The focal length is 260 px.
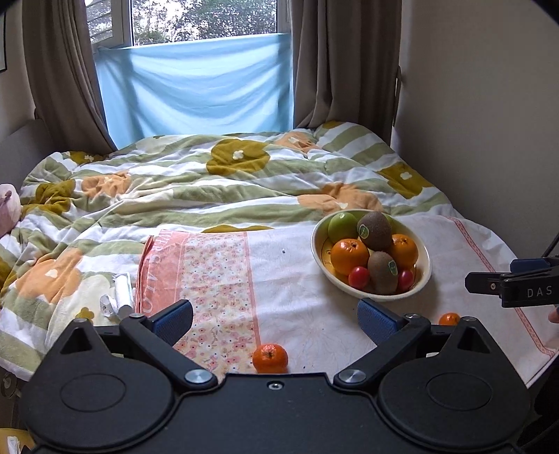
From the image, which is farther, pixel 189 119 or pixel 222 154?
pixel 189 119

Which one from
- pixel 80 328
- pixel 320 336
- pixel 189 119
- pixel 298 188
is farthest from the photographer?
pixel 189 119

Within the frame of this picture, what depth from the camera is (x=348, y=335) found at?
315mm

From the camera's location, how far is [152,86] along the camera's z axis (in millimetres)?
1210

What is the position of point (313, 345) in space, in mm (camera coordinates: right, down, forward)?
(47, 128, 306)

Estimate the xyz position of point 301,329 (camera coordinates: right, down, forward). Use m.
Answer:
(0.034, 0.112, 0.323)

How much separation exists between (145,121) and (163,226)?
99.1 centimetres

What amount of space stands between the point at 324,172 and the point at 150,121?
44.70 inches

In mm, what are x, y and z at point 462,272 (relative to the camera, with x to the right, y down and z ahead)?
(342, 54, 387)

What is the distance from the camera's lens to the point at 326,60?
1.04m

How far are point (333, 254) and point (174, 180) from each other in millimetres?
777

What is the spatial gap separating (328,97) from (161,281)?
1209mm

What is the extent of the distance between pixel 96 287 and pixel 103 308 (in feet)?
0.29

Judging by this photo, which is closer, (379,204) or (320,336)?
(320,336)

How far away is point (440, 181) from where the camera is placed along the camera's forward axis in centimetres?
108.6

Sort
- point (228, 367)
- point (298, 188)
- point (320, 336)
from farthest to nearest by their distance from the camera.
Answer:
point (298, 188) > point (320, 336) > point (228, 367)

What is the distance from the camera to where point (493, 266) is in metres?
0.39

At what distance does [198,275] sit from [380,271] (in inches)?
10.55

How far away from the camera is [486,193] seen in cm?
80.6

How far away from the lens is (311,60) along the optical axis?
1063 millimetres

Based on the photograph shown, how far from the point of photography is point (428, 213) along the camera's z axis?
75.9 centimetres

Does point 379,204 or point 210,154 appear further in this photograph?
point 210,154

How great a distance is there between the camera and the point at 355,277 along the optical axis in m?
0.33
